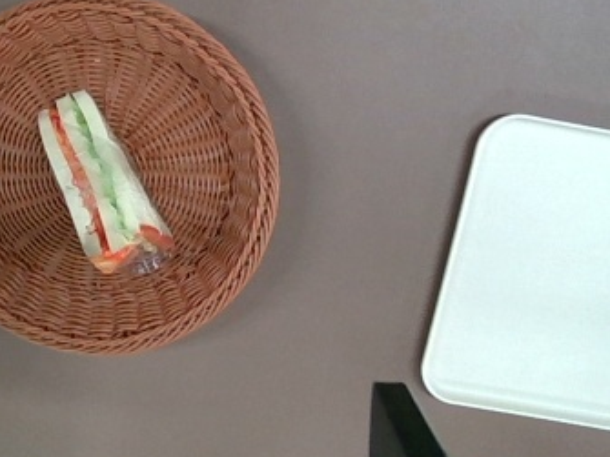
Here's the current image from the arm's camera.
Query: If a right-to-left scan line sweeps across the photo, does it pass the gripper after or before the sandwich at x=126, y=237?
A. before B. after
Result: A
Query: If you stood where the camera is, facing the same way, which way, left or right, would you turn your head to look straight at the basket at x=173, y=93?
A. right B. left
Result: B
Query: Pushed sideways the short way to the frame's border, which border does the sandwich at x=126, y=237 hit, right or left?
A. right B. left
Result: B
